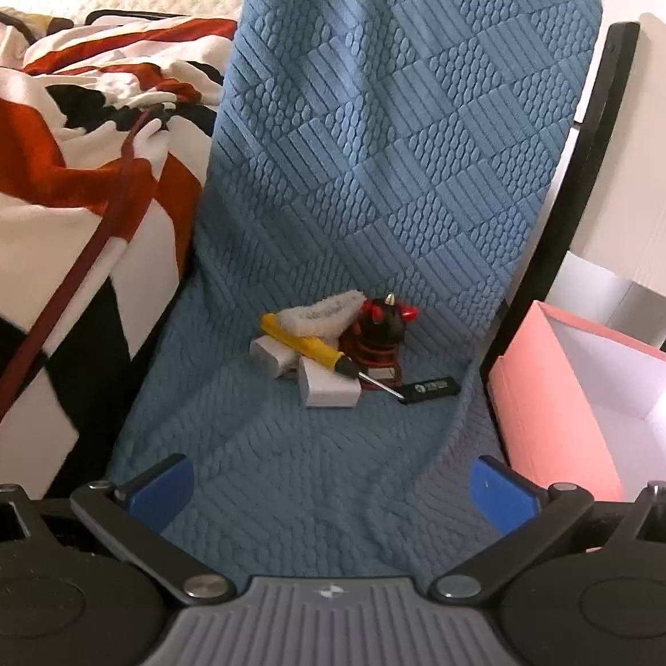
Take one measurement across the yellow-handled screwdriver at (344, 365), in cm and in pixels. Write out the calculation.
True size ≈ 16.8 cm
Edges: (261, 319), (403, 397)
Apparent size = sqrt((403 - 261)^2 + (397 - 319)^2) = 162 px
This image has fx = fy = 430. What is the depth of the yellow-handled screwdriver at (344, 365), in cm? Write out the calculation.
Distance from the camera = focal length * true size / apparent size = 430 * 16.8 / 162 = 44.6 cm
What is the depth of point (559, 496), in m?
0.089
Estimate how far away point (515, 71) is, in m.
0.360
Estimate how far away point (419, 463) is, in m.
0.392
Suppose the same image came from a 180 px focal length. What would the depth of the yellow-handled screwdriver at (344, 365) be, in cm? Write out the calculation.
Distance from the camera = focal length * true size / apparent size = 180 * 16.8 / 162 = 18.7 cm
